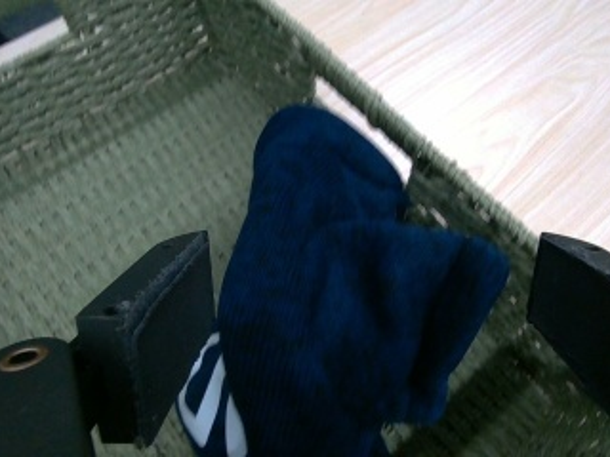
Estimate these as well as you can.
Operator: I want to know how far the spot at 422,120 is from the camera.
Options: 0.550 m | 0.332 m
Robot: 0.332 m
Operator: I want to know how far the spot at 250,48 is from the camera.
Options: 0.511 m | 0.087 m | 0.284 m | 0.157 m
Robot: 0.284 m
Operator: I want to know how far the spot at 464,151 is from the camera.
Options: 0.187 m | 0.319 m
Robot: 0.319 m
